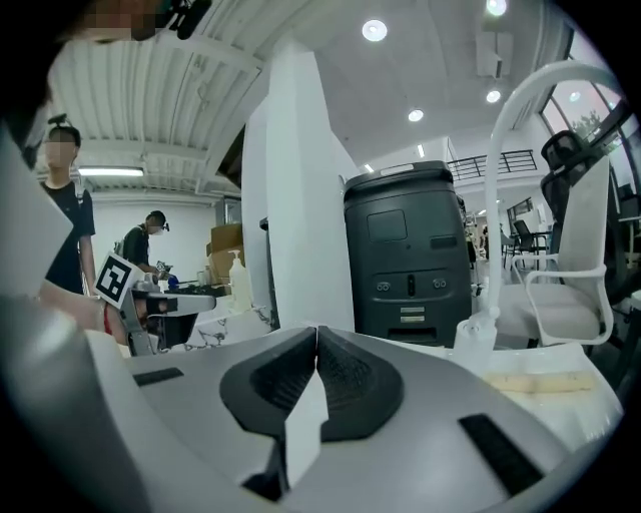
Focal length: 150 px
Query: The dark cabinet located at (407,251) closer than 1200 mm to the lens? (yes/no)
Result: Yes
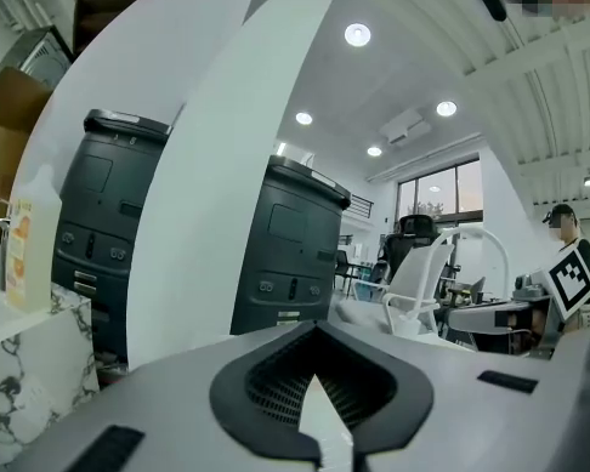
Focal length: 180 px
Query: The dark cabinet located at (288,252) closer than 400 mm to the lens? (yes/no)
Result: No
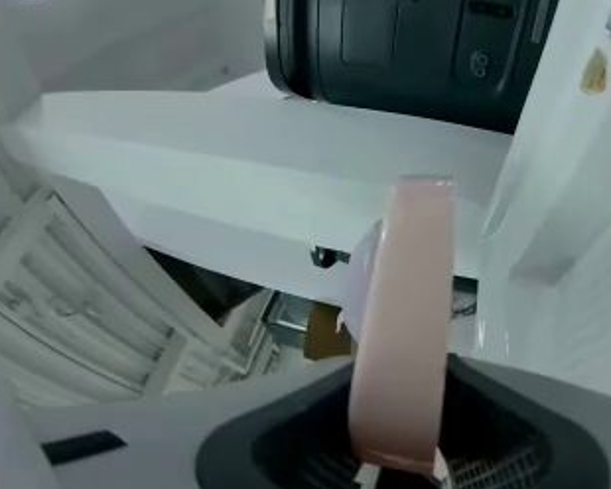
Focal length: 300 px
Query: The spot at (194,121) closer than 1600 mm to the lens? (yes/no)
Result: Yes
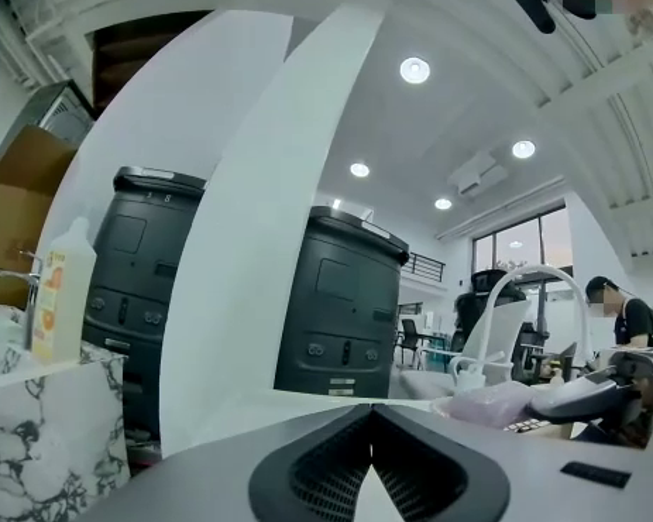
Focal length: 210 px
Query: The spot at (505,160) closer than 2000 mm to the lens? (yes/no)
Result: No
